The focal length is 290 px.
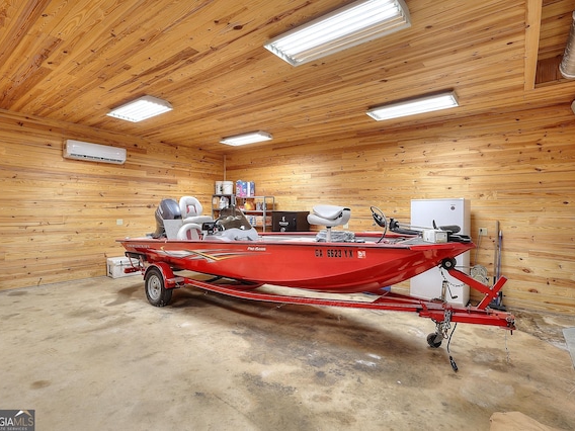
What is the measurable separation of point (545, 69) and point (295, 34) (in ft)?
9.16

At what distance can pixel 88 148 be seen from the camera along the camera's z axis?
17.7 feet

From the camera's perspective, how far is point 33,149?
16.4 ft

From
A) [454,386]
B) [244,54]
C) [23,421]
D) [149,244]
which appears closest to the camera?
[23,421]

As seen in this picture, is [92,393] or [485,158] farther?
[485,158]

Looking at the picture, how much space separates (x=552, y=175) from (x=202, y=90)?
4.74 m

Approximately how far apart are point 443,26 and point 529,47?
2.79ft

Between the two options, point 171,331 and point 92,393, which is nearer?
point 92,393

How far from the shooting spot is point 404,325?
3432mm

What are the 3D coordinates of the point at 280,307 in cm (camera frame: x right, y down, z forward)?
(-9, 128, 410)

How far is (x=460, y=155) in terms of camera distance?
4.52 m

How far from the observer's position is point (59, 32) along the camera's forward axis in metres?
2.53

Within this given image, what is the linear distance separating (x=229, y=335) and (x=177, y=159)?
4.98 meters

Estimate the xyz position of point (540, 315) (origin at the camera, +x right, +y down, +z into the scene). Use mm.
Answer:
(3315, 1307, 3776)

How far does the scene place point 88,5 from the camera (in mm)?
2179

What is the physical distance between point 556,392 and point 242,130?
536 centimetres

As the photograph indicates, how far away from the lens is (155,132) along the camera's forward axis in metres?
5.82

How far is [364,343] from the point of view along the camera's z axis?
295cm

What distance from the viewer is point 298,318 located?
3.66 metres

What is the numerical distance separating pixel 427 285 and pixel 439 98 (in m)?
2.60

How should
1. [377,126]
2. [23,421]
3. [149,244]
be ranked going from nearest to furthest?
[23,421], [149,244], [377,126]

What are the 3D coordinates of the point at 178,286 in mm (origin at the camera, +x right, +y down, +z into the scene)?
(-1459, 959, 3995)

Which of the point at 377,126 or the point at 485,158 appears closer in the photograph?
the point at 485,158
